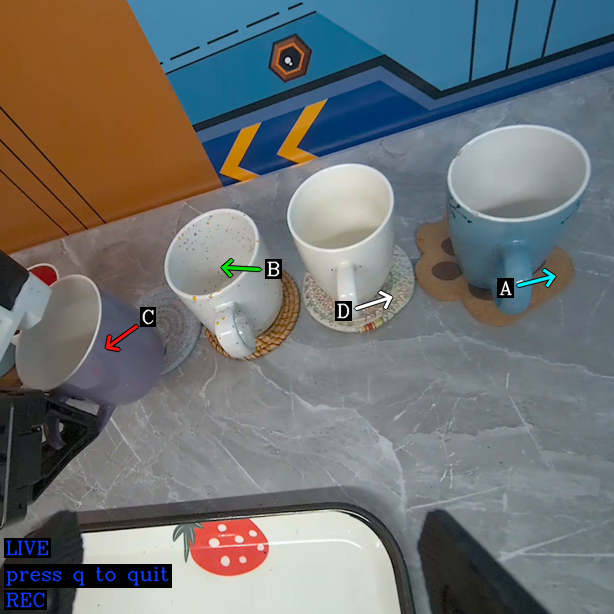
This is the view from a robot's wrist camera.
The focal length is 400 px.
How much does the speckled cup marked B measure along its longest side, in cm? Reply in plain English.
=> around 11.7 cm
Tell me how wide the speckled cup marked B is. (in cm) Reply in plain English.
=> 8.0 cm
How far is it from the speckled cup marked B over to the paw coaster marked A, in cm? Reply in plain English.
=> About 29.6 cm.
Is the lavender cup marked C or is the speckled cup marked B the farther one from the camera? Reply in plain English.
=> The more distant is the speckled cup.
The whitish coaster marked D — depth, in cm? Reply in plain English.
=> It's about 37.1 cm away.
